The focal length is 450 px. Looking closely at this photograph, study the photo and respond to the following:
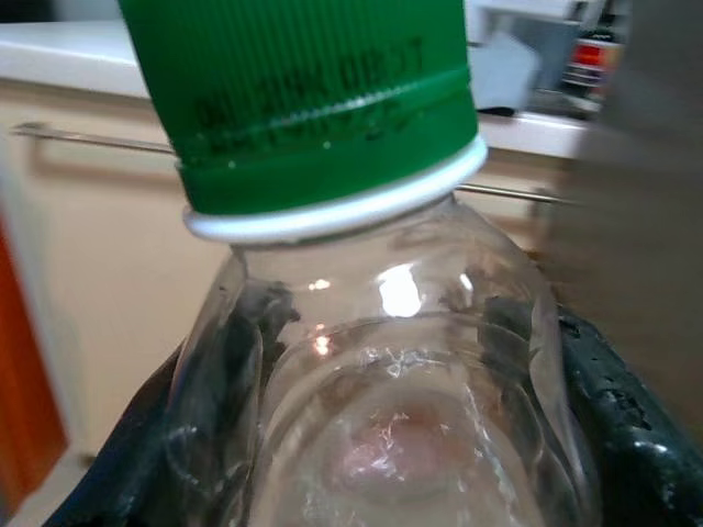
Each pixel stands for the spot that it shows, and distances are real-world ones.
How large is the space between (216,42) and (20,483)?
97.7 cm

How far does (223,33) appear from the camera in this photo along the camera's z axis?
87 millimetres

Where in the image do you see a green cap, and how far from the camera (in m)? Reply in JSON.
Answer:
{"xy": [313, 94], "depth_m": 0.090}

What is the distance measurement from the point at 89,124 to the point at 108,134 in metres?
0.021

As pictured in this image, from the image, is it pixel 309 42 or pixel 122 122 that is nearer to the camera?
pixel 309 42

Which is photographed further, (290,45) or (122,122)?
(122,122)

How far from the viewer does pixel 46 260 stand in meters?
0.605

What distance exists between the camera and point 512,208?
54.9 cm

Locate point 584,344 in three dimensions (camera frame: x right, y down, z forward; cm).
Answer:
(3.9, 1.4, 7.2)

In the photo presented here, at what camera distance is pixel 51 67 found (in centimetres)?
46.2

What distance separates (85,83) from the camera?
47.0 centimetres

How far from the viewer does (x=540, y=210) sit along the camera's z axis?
1.806 feet

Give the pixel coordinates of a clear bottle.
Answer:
[372, 384]

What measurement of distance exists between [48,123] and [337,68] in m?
0.542

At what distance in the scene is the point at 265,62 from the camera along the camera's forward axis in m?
0.087

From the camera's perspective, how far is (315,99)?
0.090 meters

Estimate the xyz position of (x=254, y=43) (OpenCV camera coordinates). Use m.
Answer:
(-0.019, -0.041, 0.086)

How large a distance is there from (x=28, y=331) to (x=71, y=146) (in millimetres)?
325

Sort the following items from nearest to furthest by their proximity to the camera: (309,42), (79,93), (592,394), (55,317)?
(592,394) < (309,42) < (79,93) < (55,317)
